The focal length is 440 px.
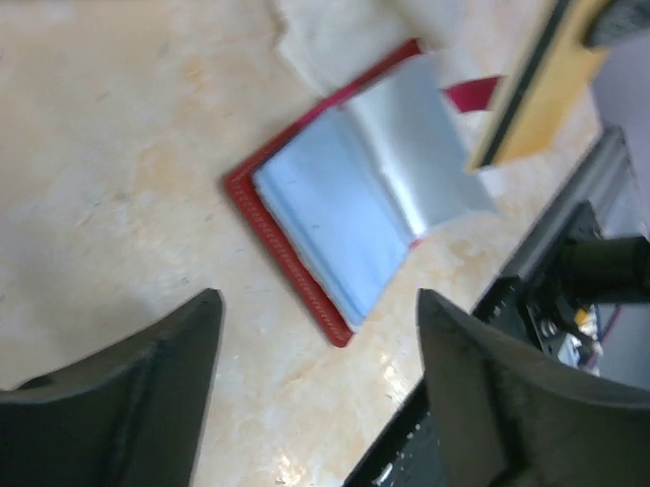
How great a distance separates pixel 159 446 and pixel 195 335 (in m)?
0.031

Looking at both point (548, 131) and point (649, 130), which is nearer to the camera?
point (548, 131)

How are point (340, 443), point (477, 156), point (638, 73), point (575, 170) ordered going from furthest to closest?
point (638, 73) → point (575, 170) → point (340, 443) → point (477, 156)

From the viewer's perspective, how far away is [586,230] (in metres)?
0.456

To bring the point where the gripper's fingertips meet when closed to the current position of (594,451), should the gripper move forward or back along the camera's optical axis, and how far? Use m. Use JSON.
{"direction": "back", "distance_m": 0.096}

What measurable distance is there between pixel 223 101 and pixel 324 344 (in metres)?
0.127

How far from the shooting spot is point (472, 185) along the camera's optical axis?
25.3cm

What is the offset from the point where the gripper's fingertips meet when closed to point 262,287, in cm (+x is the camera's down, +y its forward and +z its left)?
(0.1, 5.2, 2.6)

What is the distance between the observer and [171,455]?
0.098m

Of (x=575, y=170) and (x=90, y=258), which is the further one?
(x=575, y=170)

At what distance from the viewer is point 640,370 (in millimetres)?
553

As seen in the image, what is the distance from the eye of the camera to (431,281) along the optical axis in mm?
288

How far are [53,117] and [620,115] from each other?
2.260 ft

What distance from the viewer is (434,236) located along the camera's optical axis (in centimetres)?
29.4

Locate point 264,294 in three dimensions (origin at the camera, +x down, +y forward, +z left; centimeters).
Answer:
(2.4, 20.2, 2.8)

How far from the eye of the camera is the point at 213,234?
18.8 cm

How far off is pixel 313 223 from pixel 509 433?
148 millimetres

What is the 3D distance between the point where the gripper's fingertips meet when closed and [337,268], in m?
0.071

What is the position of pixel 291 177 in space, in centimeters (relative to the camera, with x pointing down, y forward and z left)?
(-3.1, 20.7, 1.6)

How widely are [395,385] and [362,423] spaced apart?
3.3 centimetres

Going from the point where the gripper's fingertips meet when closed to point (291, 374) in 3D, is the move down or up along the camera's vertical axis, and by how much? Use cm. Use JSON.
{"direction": "down", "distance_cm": 4.3}

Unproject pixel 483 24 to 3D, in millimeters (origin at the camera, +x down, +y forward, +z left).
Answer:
(-185, 371, -134)

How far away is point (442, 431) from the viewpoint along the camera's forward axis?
116mm

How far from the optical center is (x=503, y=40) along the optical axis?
394 millimetres

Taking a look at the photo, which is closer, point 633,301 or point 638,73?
point 633,301

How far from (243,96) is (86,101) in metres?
0.069

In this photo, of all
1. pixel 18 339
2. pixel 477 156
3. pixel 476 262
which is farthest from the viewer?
pixel 476 262
